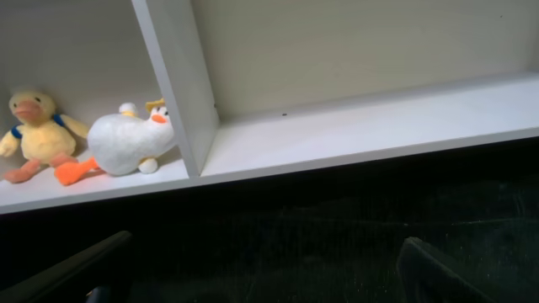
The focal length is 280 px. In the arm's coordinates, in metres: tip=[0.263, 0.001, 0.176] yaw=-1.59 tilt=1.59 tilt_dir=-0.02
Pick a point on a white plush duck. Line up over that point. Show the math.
White plush duck: pixel (126, 143)
Spot straight below the gripper: below the picture
Gap right in the picture ≈ -0.180 m
Gap up in the picture ≈ 0.216 m
Picture right, in the arm's axes = (cos(yaw), sin(yaw)) = (cos(-1.59), sin(-1.59)) = (-0.019, -1.000)
Picture up, in the arm's axes = (-sin(yaw), cos(yaw)) = (1.000, -0.019)
Move = gap right · picture right + gap up · picture up = -0.180 · (-0.019, -1.000) + 0.216 · (1.000, -0.019) = (0.219, 0.176) m
Target = tip + move = (0.263, 0.001) + (0.219, 0.176) = (0.482, 0.177) m
Length of the move = √(0.219² + 0.176²) = 0.281 m
Lined up to begin with (within 0.02 m)? 0.281 ≥ 0.02, so no
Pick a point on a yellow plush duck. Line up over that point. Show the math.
Yellow plush duck: pixel (34, 126)
Spot straight below the gripper: below the picture
Gap right in the picture ≈ -0.348 m
Gap up in the picture ≈ 0.283 m
Picture right, in the arm's axes = (cos(yaw), sin(yaw)) = (cos(-1.59), sin(-1.59)) = (-0.019, -1.000)
Picture up, in the arm's axes = (-sin(yaw), cos(yaw)) = (1.000, -0.019)
Move = gap right · picture right + gap up · picture up = -0.348 · (-0.019, -1.000) + 0.283 · (1.000, -0.019) = (0.290, 0.343) m
Target = tip + move = (0.263, 0.001) + (0.290, 0.343) = (0.553, 0.344) m
Length of the move = √(0.290² + 0.343²) = 0.449 m
Lined up to begin with (within 0.02 m)? 0.449 ≥ 0.02, so no
